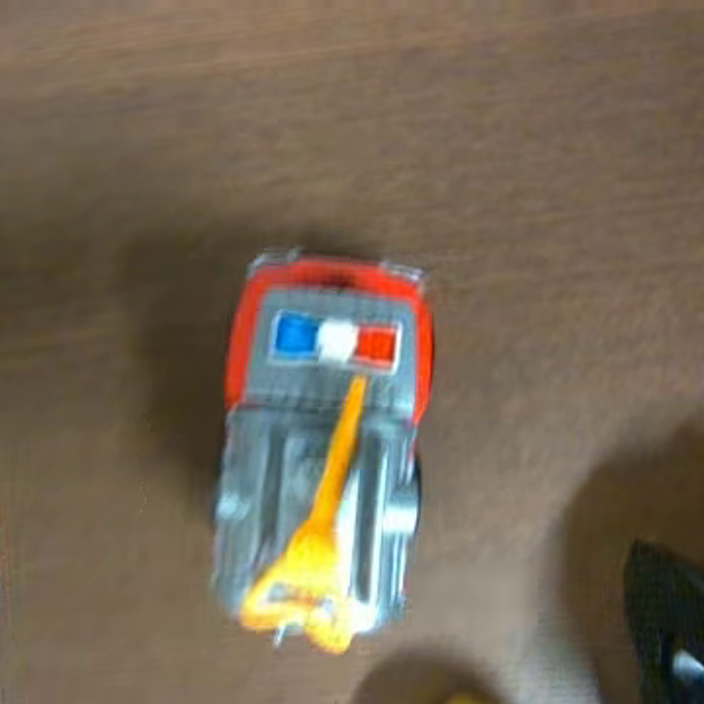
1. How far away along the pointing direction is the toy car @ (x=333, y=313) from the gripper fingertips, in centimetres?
7.2cm.
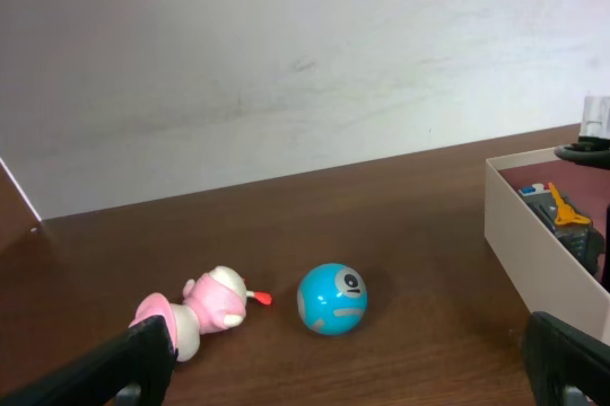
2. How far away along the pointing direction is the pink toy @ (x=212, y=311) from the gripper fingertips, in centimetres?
17.5cm.
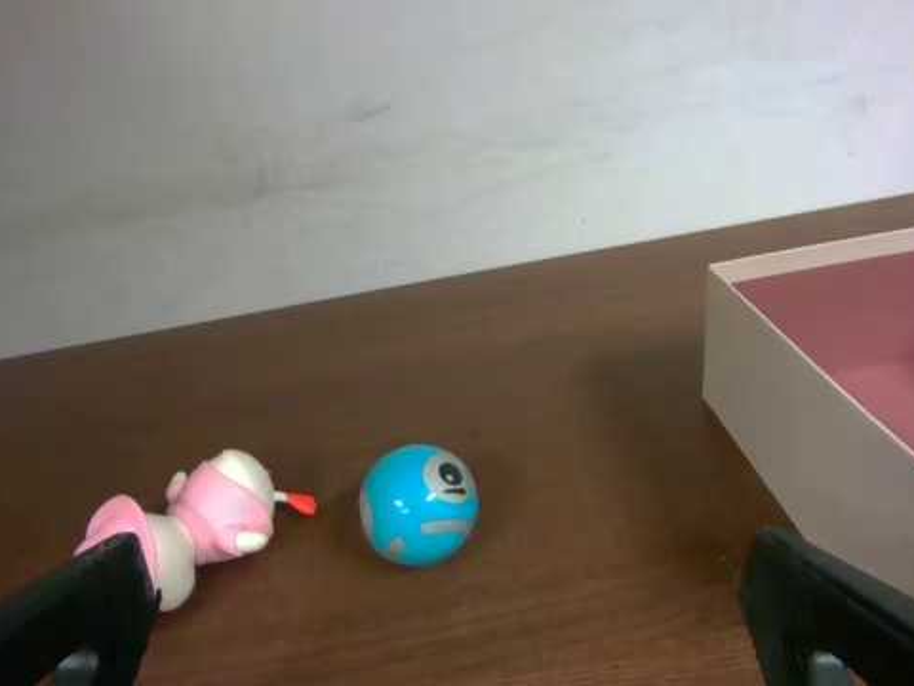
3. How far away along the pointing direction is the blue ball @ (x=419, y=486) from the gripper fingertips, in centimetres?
16.0cm.
